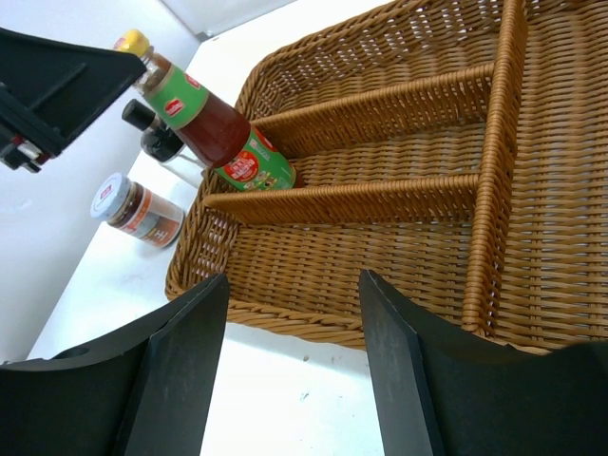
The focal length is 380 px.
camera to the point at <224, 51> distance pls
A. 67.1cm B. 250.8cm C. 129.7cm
A. 67.1cm
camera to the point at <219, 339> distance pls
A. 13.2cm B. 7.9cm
A. 13.2cm
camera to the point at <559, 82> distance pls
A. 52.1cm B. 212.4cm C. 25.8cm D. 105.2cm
C. 25.8cm
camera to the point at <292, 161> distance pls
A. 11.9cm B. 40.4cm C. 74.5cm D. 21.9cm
B. 40.4cm
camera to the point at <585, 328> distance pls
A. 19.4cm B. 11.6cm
A. 19.4cm
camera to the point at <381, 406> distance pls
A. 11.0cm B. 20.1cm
A. 11.0cm
